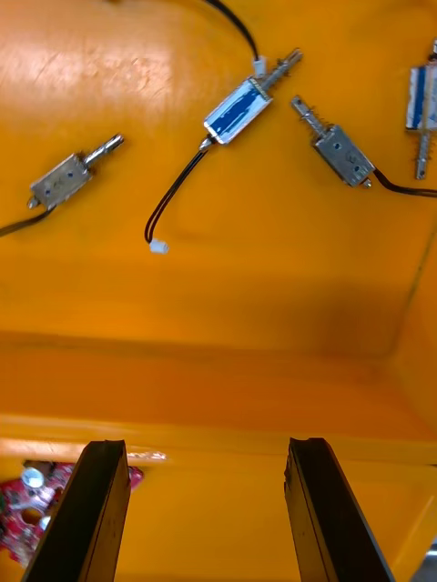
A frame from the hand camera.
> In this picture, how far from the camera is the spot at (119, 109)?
178 mm
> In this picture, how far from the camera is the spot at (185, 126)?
182 mm
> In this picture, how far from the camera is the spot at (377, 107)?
178 mm
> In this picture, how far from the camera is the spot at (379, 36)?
166 mm
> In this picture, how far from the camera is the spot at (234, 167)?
190 mm
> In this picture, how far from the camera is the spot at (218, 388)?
205 mm
